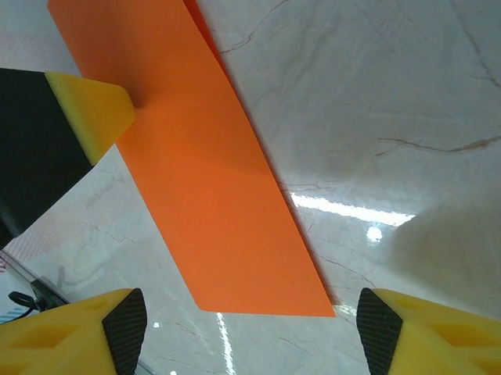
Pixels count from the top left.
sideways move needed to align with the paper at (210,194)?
0.7 inches left
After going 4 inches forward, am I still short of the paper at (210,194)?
No
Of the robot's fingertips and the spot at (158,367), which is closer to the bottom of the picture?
The spot at (158,367)
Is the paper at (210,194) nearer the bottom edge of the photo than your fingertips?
No
